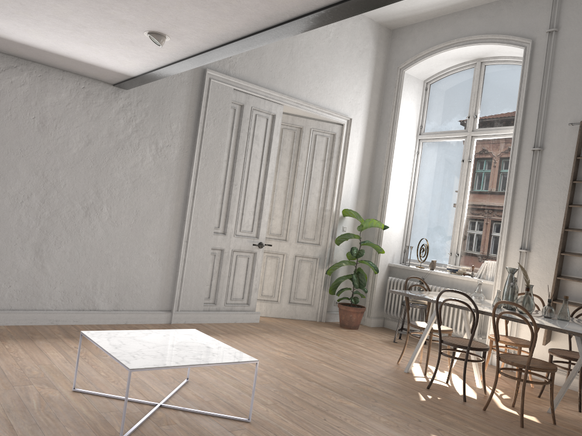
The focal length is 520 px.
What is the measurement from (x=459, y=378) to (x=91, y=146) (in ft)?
14.2

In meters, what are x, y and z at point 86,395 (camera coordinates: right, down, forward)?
(-1.32, 1.15, 3.35)

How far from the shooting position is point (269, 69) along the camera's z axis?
6511 mm

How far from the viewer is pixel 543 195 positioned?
19.0 ft

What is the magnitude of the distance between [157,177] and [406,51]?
164 inches

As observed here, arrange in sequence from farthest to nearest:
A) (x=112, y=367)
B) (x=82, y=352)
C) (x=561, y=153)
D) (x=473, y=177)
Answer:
(x=473, y=177), (x=561, y=153), (x=82, y=352), (x=112, y=367)

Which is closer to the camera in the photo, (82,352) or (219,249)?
(82,352)

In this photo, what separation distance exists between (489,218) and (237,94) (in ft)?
11.9

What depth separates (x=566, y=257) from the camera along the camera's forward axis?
18.1 ft

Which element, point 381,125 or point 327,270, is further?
point 381,125

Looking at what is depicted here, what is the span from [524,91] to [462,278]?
2.40 metres

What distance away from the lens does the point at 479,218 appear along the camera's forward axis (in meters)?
6.91

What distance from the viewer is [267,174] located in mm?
6622

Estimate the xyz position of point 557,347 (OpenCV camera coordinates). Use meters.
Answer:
(2.82, 1.37, 5.47)

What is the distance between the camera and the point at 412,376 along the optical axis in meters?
4.97

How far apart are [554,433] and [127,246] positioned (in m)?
4.26

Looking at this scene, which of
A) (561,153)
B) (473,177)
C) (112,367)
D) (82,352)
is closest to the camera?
(112,367)

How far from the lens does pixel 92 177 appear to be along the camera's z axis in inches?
207

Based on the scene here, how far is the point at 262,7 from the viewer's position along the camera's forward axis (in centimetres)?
293

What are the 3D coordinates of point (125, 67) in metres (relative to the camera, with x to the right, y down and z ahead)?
(-1.46, -1.33, 4.59)

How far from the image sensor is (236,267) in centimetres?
646

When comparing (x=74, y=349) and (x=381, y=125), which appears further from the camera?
(x=381, y=125)

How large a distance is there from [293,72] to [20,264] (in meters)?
3.93
